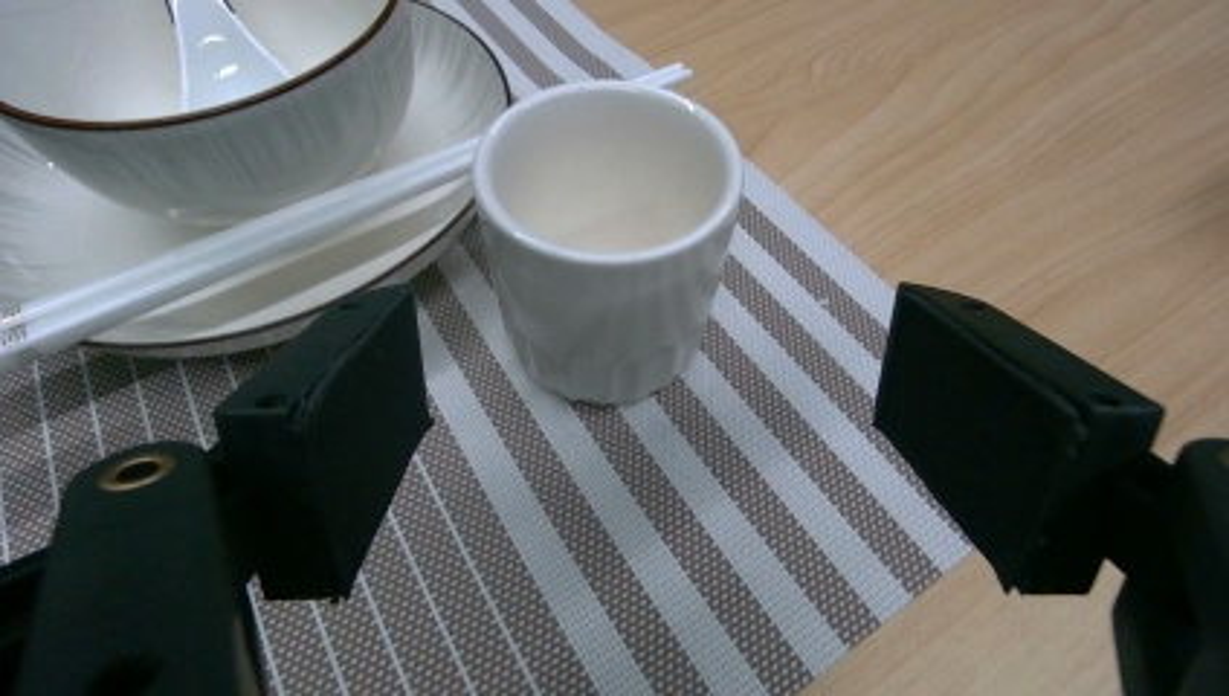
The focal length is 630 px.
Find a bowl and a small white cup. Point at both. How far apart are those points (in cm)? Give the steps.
Bowl: at (210, 166), depth ≈ 15.9 cm
Small white cup: at (607, 160), depth ≈ 17.4 cm
Offset across the image ≈ 10.1 cm
Depth offset = 17.4 - 15.9 = 1.5 cm
Straight-line distance = √(offset across the image² + depth offset²) = √(10.1² + 1.5²) = 10.2 cm
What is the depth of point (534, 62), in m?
0.286
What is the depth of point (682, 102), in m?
0.160
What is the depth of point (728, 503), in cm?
17.3
